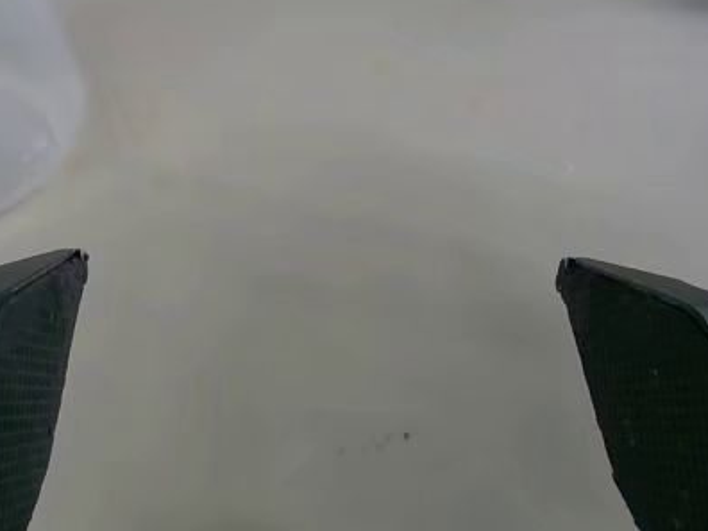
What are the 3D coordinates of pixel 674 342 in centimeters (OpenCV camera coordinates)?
(3.4, 0.8, 8.0)

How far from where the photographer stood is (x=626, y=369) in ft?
0.29

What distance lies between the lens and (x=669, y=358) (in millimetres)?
81

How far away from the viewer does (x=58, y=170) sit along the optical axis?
0.17 m

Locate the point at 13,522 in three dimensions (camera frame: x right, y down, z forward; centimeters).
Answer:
(-3.5, 2.7, 7.0)

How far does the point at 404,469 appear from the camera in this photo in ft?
0.40

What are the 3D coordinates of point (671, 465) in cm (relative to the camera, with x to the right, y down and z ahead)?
(3.3, 2.1, 8.0)

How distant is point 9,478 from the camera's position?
69mm

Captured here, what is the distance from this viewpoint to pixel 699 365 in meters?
0.08

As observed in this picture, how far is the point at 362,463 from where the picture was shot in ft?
0.40

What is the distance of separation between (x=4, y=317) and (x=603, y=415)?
74 millimetres

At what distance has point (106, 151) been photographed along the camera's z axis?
180 millimetres

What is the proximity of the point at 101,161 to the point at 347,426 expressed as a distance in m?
0.10

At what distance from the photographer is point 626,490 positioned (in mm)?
89
